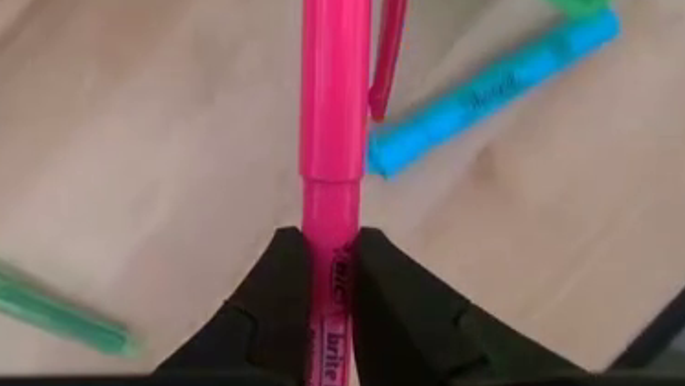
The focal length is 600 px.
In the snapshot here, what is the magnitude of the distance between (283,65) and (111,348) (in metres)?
0.144

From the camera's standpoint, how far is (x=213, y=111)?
238 millimetres

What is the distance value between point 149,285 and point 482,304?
0.164 metres

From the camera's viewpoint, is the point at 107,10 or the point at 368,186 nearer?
the point at 107,10

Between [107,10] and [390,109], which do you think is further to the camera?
[390,109]

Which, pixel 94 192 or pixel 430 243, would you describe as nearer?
pixel 94 192

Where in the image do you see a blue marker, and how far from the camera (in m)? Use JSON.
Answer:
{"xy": [493, 94], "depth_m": 0.256}

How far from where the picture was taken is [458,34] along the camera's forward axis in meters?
0.260

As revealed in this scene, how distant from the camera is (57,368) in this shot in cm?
25.2

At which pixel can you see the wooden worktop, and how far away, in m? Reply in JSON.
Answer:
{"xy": [54, 61], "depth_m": 0.212}

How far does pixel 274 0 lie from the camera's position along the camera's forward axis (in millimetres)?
231

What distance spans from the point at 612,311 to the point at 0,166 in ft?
1.020

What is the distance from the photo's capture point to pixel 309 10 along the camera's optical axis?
3.70 inches

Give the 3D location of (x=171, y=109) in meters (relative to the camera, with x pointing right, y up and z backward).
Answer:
(-0.069, 0.034, -0.232)

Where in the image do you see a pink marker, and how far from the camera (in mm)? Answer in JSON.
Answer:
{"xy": [333, 41], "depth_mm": 93}

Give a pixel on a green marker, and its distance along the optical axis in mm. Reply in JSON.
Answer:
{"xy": [32, 304], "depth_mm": 238}

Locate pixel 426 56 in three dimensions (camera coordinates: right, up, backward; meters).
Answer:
(0.036, 0.059, -0.259)

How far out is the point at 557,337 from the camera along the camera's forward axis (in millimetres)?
334

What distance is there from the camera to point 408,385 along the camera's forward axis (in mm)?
71

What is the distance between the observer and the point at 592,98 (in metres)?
0.292

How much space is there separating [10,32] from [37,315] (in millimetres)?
117
